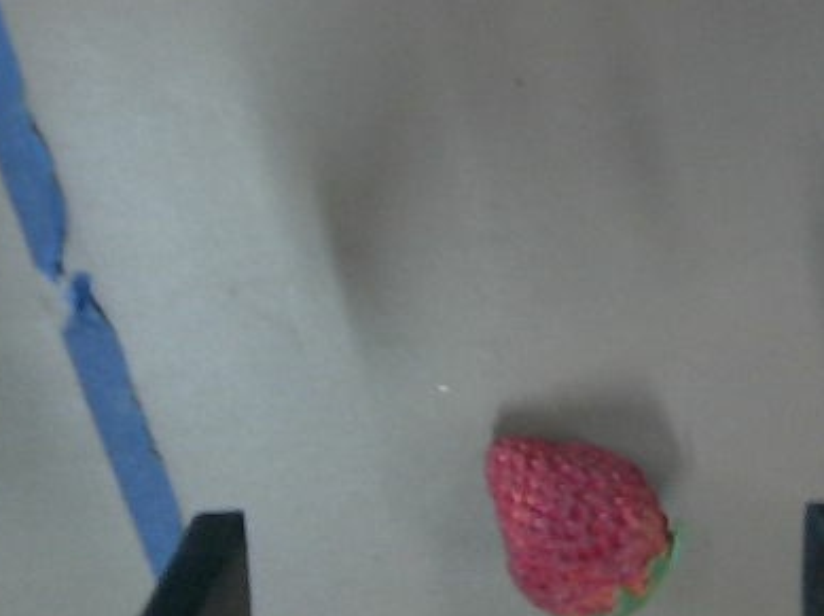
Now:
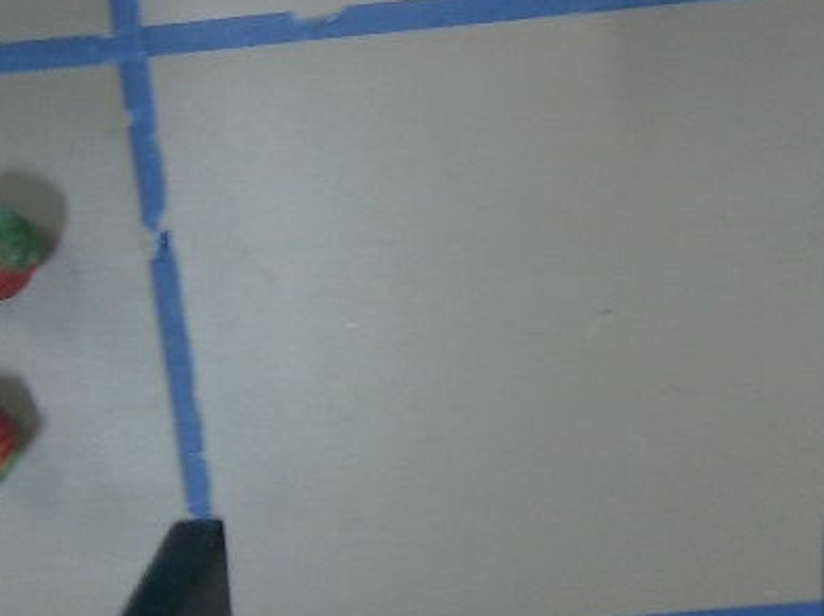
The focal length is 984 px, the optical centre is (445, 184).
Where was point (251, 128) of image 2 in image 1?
[205, 62]
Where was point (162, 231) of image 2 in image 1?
[73, 276]
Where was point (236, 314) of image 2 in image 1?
[234, 400]
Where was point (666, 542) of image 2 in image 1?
out of view
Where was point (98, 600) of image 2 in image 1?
out of view
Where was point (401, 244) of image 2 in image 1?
[513, 236]
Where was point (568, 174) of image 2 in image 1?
[806, 65]
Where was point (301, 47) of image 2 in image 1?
out of view
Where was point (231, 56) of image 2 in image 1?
out of view
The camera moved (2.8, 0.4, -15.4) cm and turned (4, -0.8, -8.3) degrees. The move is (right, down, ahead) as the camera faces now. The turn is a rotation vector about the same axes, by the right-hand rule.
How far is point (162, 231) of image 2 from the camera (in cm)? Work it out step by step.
Match in image 1: (73, 276)
Lens distortion: small
Corrected for the turn = (73, 276) rotated by (-4, 0.8, 8.3) degrees = (72, 291)
Parallax in x = 72 − 162 = -90 px
Pixels from centre = 72 − 445 = -373 px
Depth = (focal length × move right − pixels from centre × move ahead) / parallax = (984 × 2.8 − (-373) × (-15.4)) / (-90) = (2755.2 − 5744.2) / (-90) = -2989 / (-90) = 33.2 cm
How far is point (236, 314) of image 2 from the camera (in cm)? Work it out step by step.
Match in image 1: (234, 400)
Lens distortion: small
Corrected for the turn = (234, 400) rotated by (-4, 0.8, 8.3) degrees = (211, 440)
Parallax in y = 440 − 314 = 126 px
Pixels from centre = 440 − 184 = 256 px
Depth = (focal length × move down − pixels from centre × move ahead) / parallax = (984 × 0.4 − 256 × (-15.4)) / 126 = (393.6 − (-3942.4)) / 126 = 4336 / 126 = 34.4 cm
